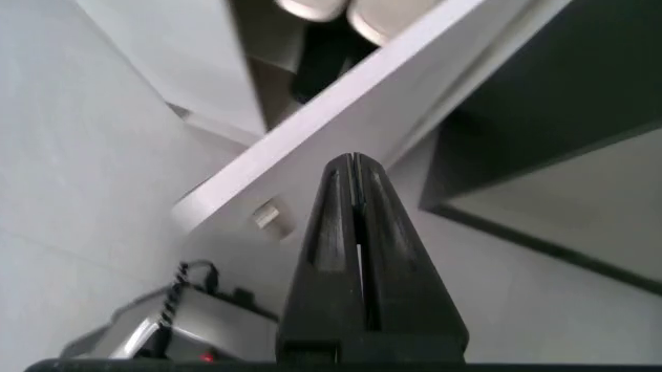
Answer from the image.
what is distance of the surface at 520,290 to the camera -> about 40.5 inches
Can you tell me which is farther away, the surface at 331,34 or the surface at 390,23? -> the surface at 331,34
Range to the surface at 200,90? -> about 29.1 inches
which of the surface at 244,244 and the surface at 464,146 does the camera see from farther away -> the surface at 244,244
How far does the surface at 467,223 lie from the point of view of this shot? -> about 41.0 inches
